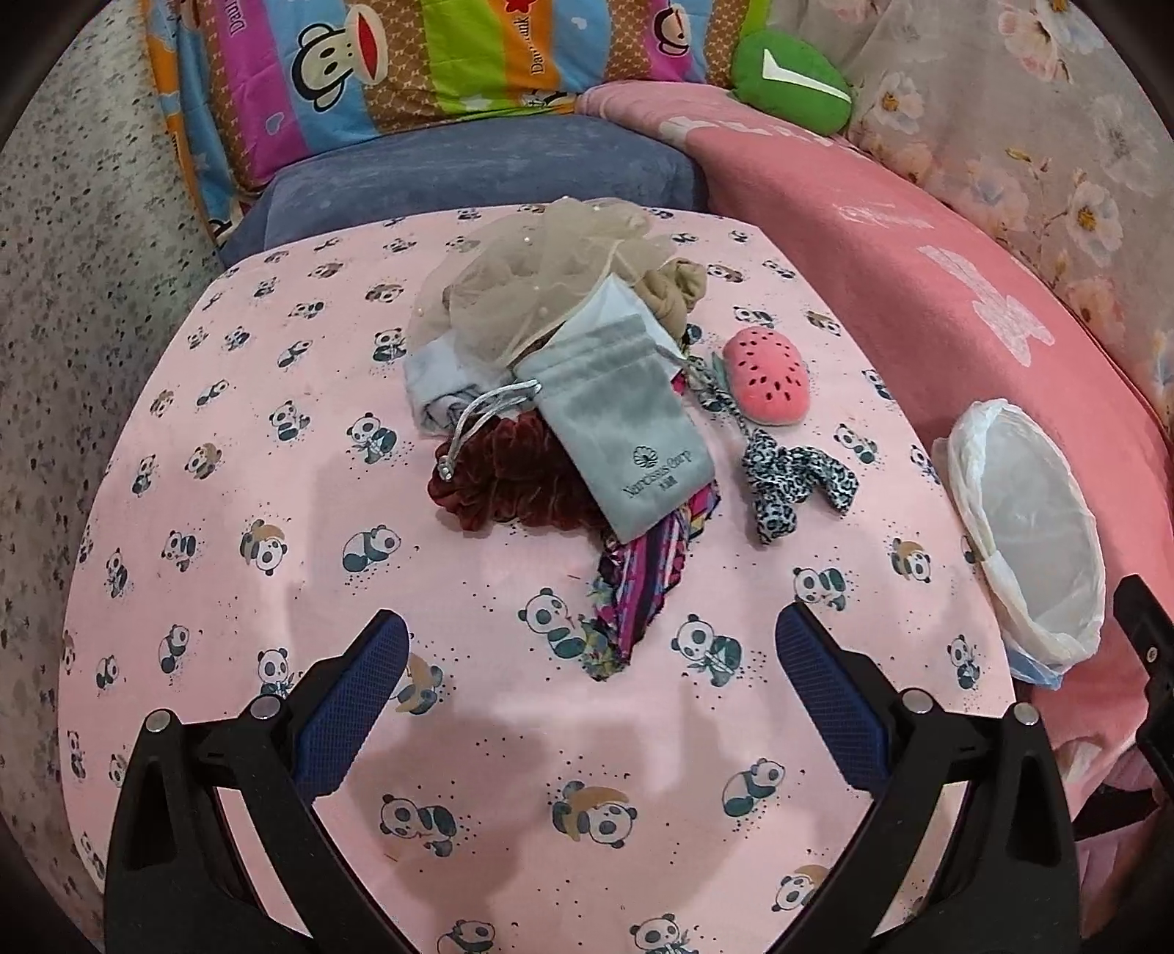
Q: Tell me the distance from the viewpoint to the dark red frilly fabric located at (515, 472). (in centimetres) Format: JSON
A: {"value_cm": 20.0}
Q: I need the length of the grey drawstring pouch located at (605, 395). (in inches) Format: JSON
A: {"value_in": 4.1}
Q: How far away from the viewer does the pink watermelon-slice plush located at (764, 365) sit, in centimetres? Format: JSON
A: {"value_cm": 25.9}
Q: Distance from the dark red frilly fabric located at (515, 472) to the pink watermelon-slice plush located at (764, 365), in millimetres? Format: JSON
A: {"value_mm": 167}
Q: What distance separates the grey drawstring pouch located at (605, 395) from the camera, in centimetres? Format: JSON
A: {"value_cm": 20.9}
